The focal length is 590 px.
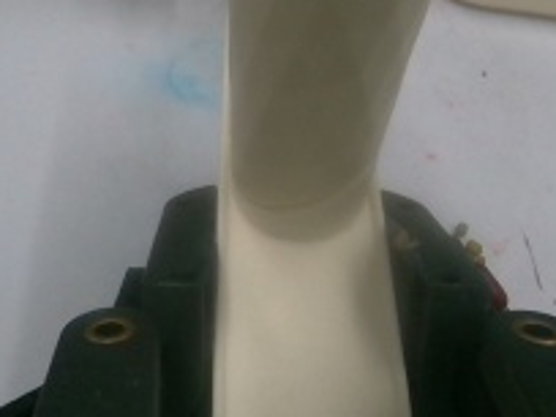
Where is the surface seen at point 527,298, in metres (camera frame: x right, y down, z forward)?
(0.083, 0.030, 0.203)

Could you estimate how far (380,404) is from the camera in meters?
0.078

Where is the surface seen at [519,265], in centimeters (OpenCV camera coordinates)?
(8.3, 2.0, 21.0)

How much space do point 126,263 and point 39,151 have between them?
55mm

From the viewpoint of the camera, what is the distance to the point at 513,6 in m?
0.296

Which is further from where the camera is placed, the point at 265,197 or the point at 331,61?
the point at 265,197

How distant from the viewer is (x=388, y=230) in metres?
0.096

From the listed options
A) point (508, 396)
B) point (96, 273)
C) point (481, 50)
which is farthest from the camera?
point (481, 50)

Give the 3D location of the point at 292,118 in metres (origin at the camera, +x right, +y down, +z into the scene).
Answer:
(0.002, -0.013, 0.084)

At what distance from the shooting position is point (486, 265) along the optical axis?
208 millimetres

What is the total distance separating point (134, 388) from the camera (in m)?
0.061

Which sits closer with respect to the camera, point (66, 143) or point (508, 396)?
point (508, 396)

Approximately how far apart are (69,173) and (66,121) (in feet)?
0.080

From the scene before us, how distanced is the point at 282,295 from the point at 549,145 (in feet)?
0.658

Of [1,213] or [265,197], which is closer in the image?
[265,197]

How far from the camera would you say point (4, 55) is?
0.225 m

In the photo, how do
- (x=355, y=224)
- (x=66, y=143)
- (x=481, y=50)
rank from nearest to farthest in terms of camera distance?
(x=355, y=224)
(x=66, y=143)
(x=481, y=50)

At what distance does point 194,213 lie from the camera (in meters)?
0.098

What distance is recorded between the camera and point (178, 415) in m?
0.078

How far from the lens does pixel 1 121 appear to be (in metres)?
0.206

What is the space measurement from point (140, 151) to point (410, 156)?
0.335 feet

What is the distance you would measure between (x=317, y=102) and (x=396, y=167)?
0.495 feet

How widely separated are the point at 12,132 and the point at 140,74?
2.15 inches
